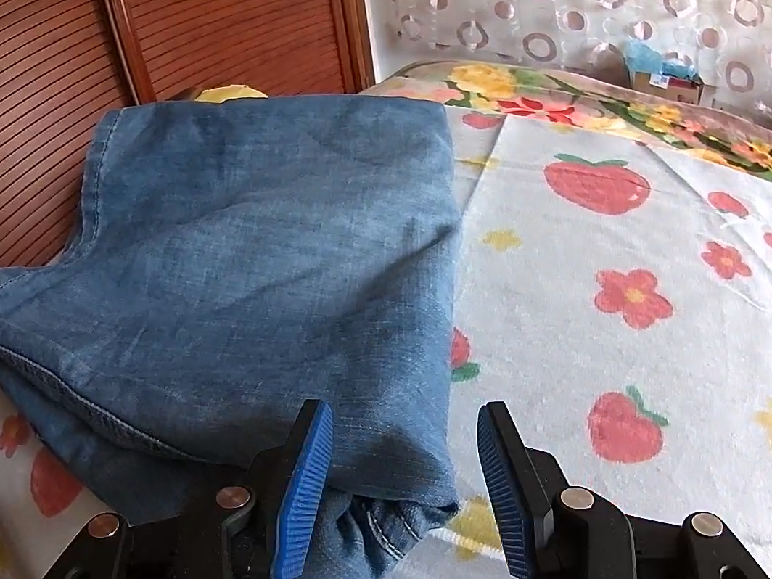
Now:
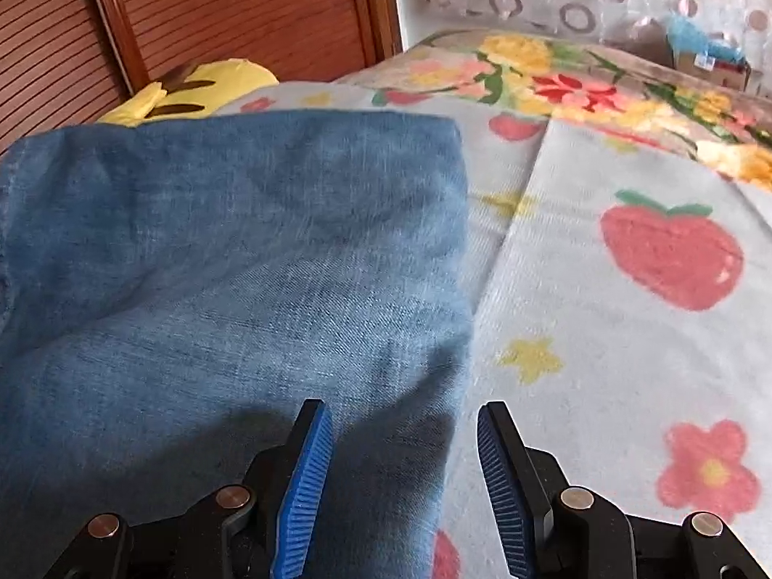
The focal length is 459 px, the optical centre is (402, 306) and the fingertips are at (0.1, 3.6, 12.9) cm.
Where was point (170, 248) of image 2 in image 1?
[251, 181]
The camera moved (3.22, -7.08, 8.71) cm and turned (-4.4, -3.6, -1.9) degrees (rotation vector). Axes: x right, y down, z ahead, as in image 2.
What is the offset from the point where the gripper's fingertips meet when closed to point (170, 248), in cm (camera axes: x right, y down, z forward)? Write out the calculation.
In image 1: (251, 181)
Lens distortion: too large to triangulate
Depth ~ 18.0 cm
Right of the camera ~ -10.1 cm
Down from the camera ~ -2.5 cm
From the fingertips = (right, down, depth) - fingertips = (-10.1, -2.5, 18.0) - (0.1, 3.6, 12.9) = (-10.2, -6.1, 5.1) cm
Would closing now pinch that exact spot? no
